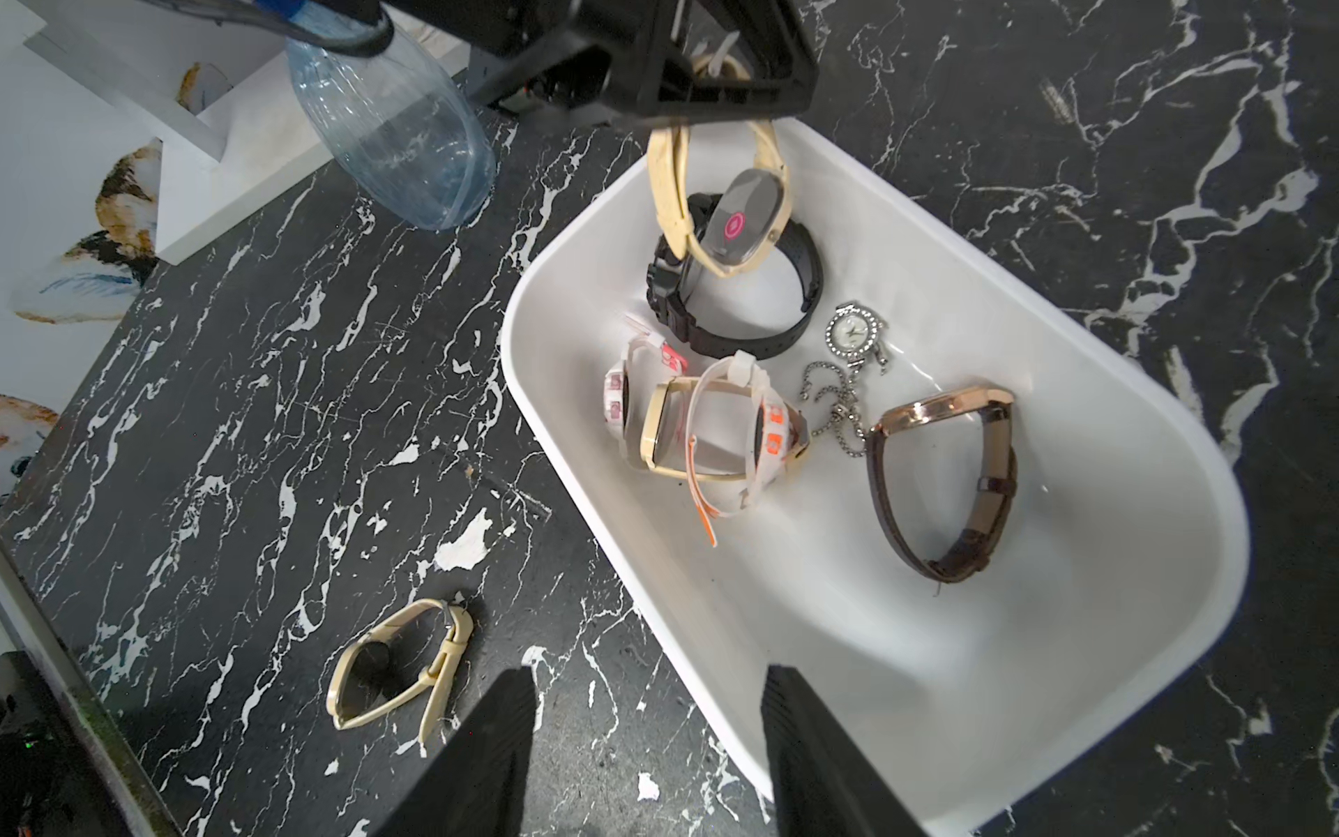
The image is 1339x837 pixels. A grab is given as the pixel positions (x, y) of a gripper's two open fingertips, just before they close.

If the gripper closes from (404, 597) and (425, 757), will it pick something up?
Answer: Yes

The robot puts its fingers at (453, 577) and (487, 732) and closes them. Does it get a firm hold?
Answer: No

